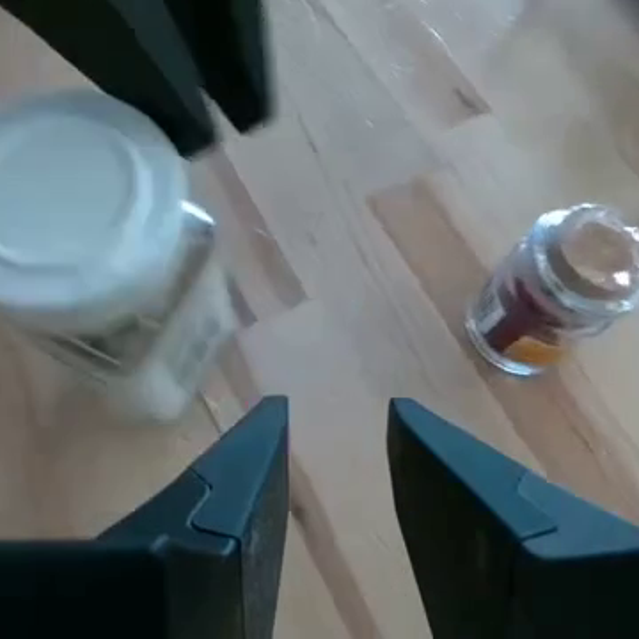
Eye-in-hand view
Input: If a cloth were dragged sideways across the view toward the left, which would be the final one it met, the orange-red jar at column 561, row 290 or the white lid at column 55, row 196?
Output: The white lid
Input: Reading the objects left to right like words in a sentence, does the white lid at column 55, row 196 come after or before the orange-red jar at column 561, row 290?
Output: Before
